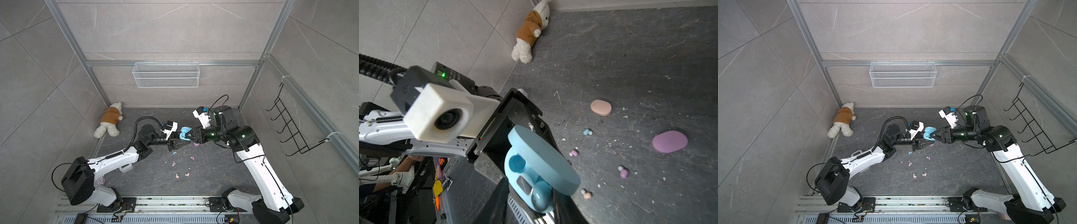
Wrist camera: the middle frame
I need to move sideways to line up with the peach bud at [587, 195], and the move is six inches right.
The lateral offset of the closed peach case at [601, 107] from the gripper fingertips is nine inches right.
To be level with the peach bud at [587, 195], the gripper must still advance six inches.
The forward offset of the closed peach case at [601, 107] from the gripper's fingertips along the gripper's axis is twelve inches.
